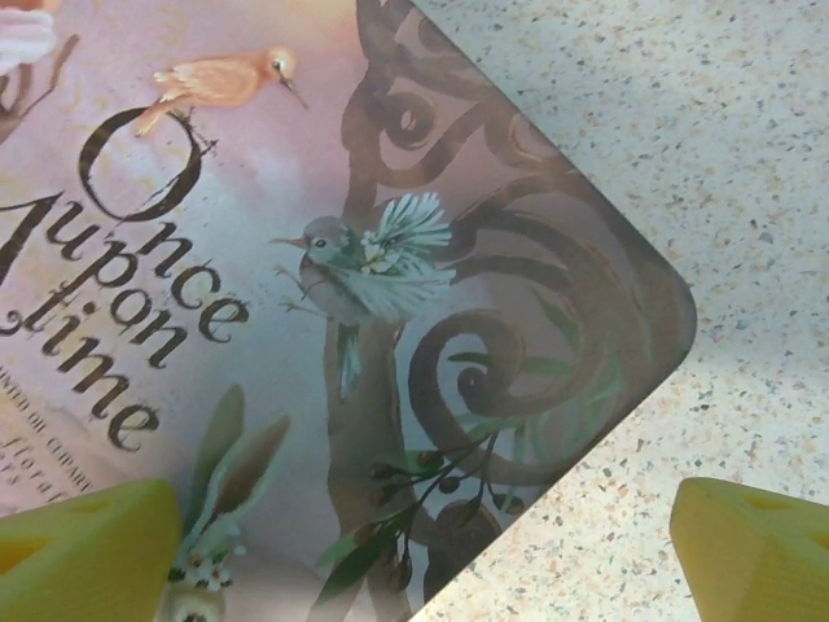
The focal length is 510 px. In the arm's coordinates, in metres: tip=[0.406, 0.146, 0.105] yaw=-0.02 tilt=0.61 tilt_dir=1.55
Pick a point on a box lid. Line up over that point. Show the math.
Box lid: at (389, 259)
Where the gripper would land: (423, 496)
Offset right in the picture ≈ -0.007 m
Offset up in the picture ≈ 0.048 m
Picture right, in the arm's axes = (cos(yaw), sin(yaw)) = (cos(-0.02), sin(-0.02)) = (1.000, -0.020)
Picture up, in the arm's axes = (-sin(yaw), cos(yaw)) = (0.020, 1.000)
Move = offset right × picture right + offset up × picture up = -0.007 × (1.000, -0.020) + 0.048 × (0.020, 1.000) = (-0.006, 0.048) m
New position = tip + move = (0.406, 0.146) + (-0.006, 0.048) = (0.400, 0.194) m
Distance to move = √((-0.006)² + 0.048²) = 0.048 m
Already lined up (within 0.02 m)? 0.048 ≥ 0.02, so no
